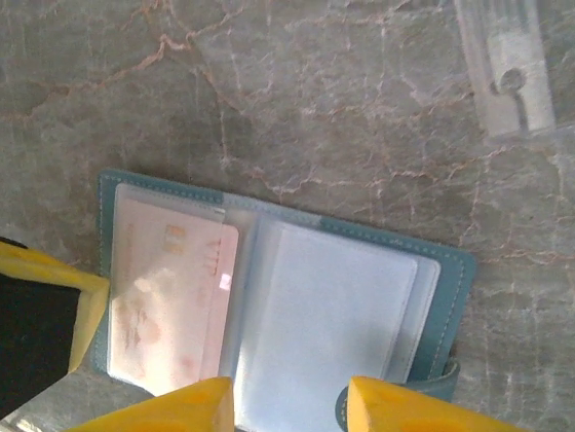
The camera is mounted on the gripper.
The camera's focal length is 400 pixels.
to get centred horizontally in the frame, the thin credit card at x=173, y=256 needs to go right.
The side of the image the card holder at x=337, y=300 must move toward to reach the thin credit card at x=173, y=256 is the left.
